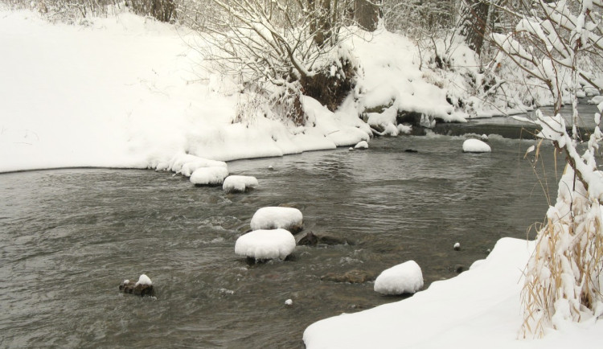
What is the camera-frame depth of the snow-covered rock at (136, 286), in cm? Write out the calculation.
Edge pixels: (118, 287), (153, 286)
Physical span across the line of sight ≈ 33.8 cm
Span in the image = √((153 − 118)² + (287 − 286)²) = 35 px
Focal length ≈ 530 px
Depth = focal length × physical span ÷ span in the image = 530 × 33.8 ÷ 35 = 511.8 cm
